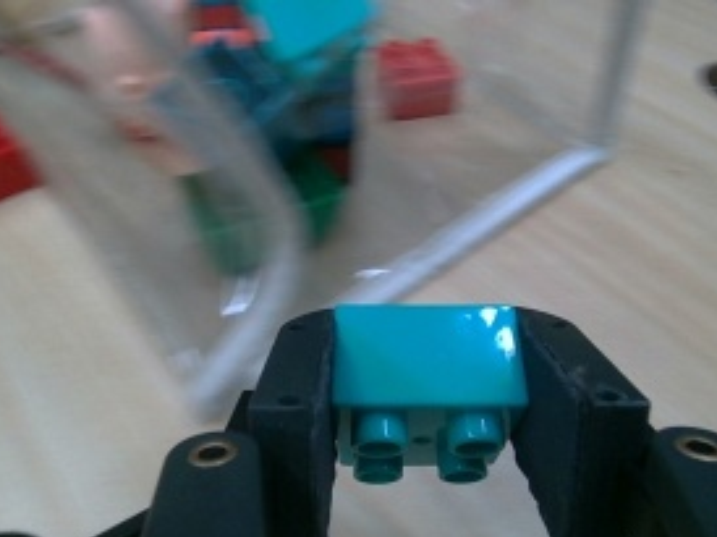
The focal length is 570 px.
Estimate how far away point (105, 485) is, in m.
0.153
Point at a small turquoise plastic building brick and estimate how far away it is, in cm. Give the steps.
Location: (427, 386)
Opposite edges: (428, 308), (431, 465)
Size in pixels = sqrt((431 - 428)^2 + (465 - 308)^2) = 157 px
True size: about 2.6 cm
Depth = focal length * true size / size in pixels = 570 * 2.6 / 157 = 9.4 cm
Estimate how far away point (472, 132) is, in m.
0.259
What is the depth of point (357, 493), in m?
0.155
